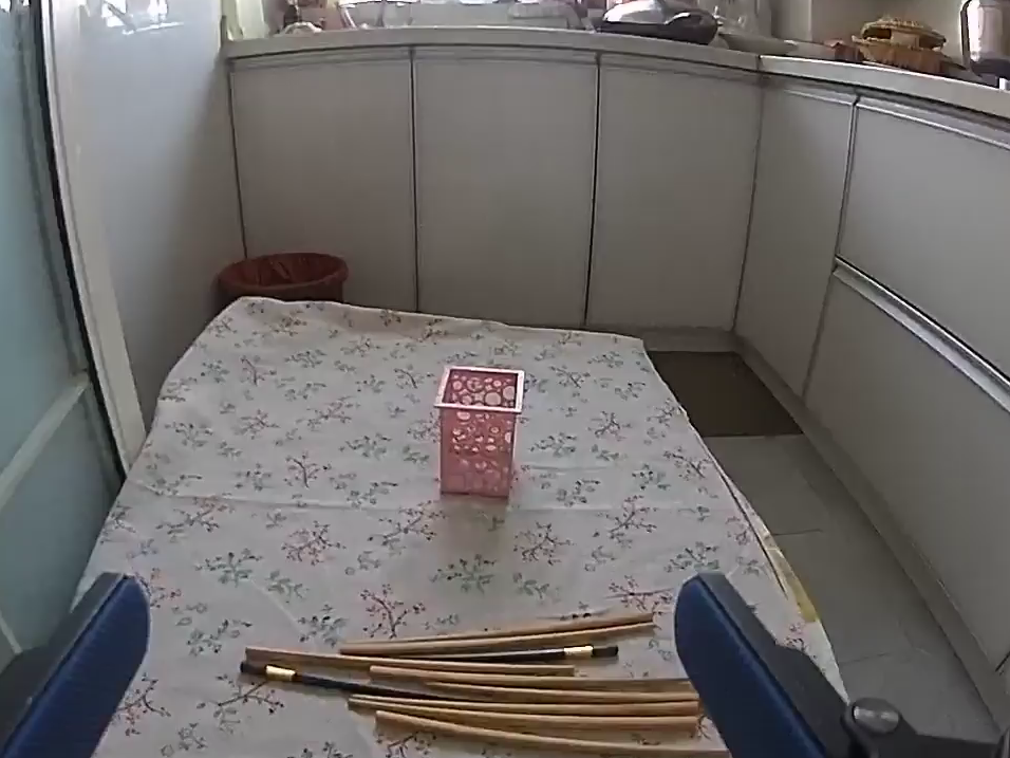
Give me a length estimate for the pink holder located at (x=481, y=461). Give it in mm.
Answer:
122 millimetres
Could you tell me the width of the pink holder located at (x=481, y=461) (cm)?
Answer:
6.7 centimetres
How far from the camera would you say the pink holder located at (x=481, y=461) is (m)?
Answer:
0.600 metres
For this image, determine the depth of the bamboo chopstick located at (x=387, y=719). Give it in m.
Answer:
0.396 metres
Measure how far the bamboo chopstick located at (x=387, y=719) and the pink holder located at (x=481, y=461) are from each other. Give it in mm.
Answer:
269 millimetres
